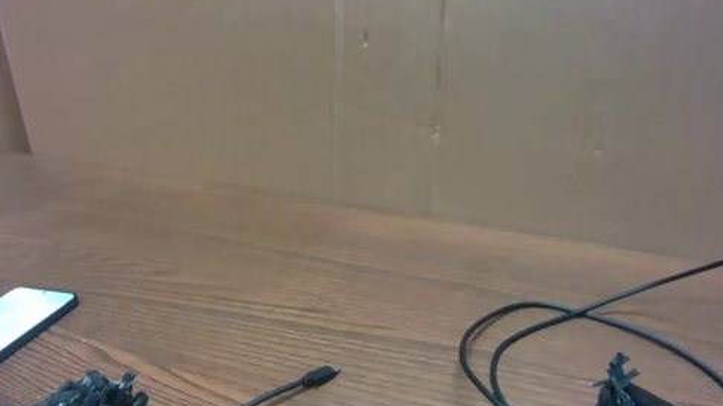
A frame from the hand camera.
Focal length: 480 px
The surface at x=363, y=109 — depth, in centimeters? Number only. 65.4
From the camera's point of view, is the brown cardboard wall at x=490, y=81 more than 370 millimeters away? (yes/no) Yes
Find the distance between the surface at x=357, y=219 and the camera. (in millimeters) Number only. 657
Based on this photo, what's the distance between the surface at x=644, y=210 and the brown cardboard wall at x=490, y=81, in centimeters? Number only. 23.4
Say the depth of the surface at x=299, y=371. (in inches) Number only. 14.8
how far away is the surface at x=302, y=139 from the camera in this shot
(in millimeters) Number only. 705
